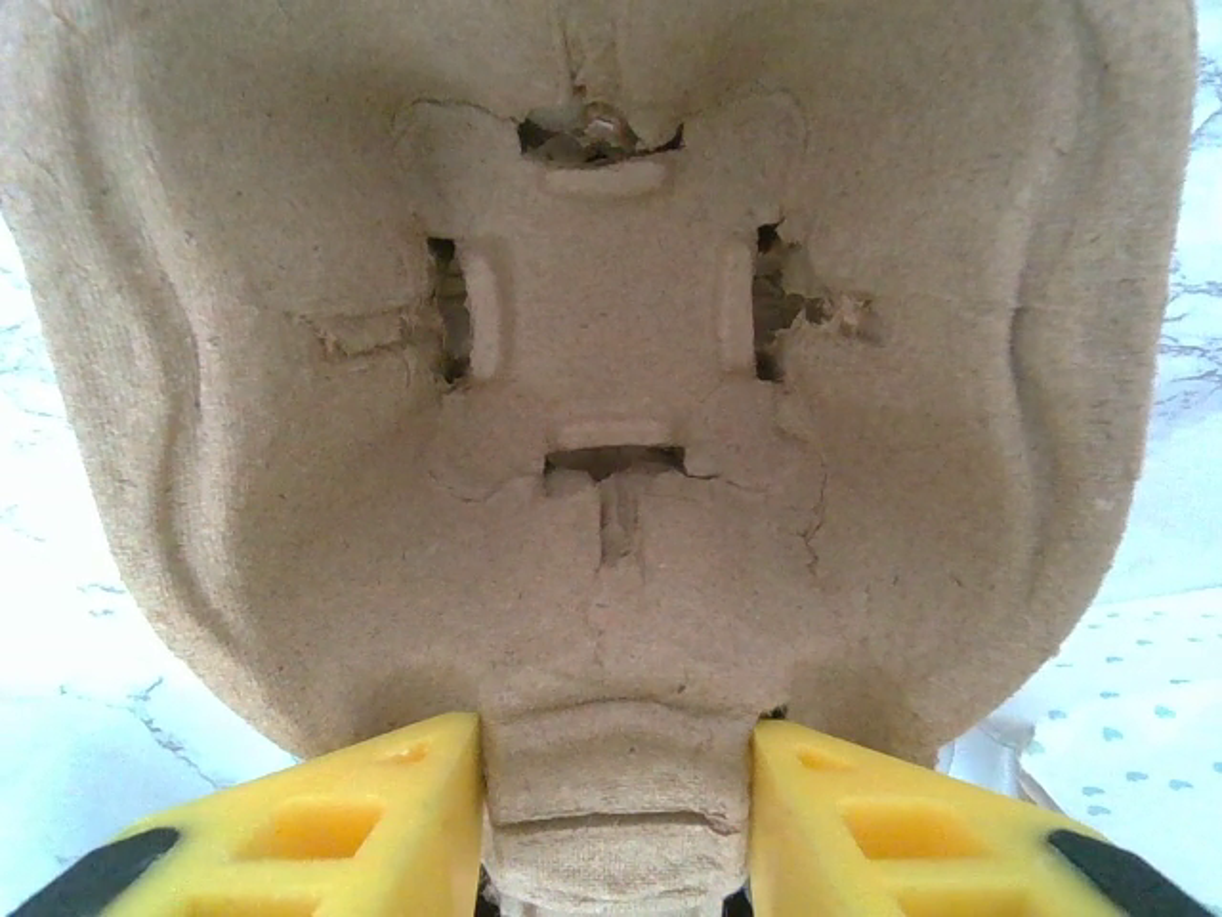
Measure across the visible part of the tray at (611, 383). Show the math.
Actual size ≈ 11.2 cm
Edge pixels: (86, 458), (1140, 458)
Size in pixels = 1140 - 86 = 1054 px
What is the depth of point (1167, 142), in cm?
7.0
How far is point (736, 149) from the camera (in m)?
0.105
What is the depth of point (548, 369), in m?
0.115
